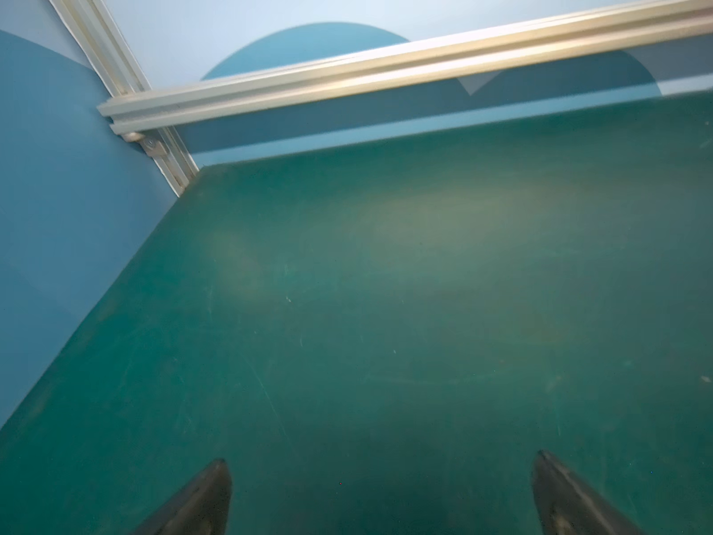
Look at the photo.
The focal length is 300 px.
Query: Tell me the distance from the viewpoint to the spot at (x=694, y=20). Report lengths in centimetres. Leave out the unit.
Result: 29.0
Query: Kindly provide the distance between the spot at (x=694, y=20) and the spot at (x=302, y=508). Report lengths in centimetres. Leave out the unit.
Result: 50.3
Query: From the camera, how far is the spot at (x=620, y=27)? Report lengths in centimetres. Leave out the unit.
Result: 30.3
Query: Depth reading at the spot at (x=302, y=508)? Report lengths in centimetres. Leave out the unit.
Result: 13.5
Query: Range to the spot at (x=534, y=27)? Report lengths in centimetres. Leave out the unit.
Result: 31.0
